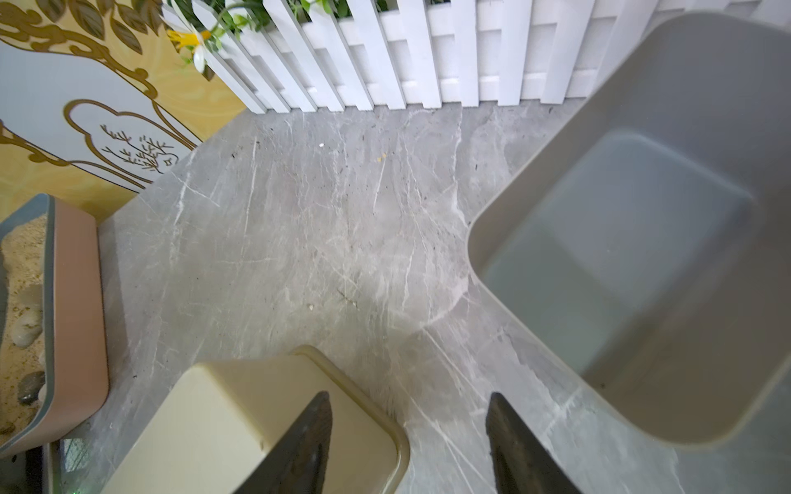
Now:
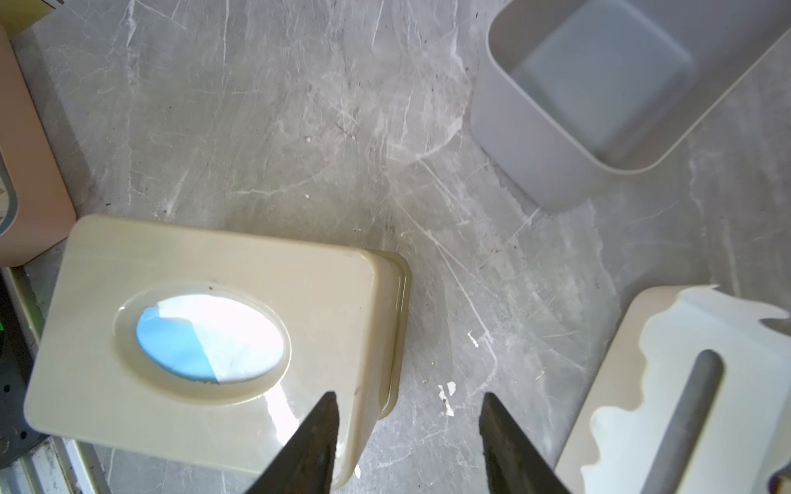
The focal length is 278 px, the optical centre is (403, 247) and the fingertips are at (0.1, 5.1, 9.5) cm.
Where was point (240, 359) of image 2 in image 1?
out of view
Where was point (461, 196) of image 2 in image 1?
[472, 375]
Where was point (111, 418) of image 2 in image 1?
out of view
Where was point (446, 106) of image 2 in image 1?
[450, 265]
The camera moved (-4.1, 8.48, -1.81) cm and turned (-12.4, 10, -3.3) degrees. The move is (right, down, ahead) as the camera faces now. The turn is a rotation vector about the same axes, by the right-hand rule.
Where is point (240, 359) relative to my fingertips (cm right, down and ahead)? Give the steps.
Match in image 1: out of view, so can't triangulate
Depth ≈ 14.8 cm
Right of the camera ≈ -8.7 cm
Down from the camera ≈ 5.6 cm
Offset = (right, down, depth) − fingertips = (-8.7, 5.6, 14.8) − (0.1, 5.1, 9.5) = (-8.8, 0.5, 5.3) cm
Is that point where the fingertips would close? no
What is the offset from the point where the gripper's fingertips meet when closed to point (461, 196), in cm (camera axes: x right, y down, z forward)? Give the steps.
Match in image 1: (472, 375)
Lens distortion: small, but non-square pixels can throw off triangulation
Depth ≈ 24.2 cm
Right of the camera ≈ 5.0 cm
Down from the camera ≈ -4.2 cm
Offset = (right, down, depth) − fingertips = (5.0, -4.2, 24.2) − (0.1, 5.1, 9.5) = (4.9, -9.3, 14.7) cm
Is that point where the fingertips would close? no
